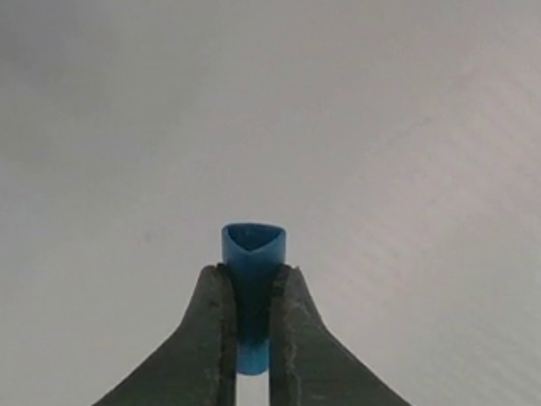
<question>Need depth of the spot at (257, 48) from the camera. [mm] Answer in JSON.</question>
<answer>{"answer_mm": 187}</answer>
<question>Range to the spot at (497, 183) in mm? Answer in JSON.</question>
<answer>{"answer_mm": 206}</answer>
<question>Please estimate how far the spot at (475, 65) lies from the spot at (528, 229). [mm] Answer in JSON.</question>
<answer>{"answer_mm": 53}</answer>
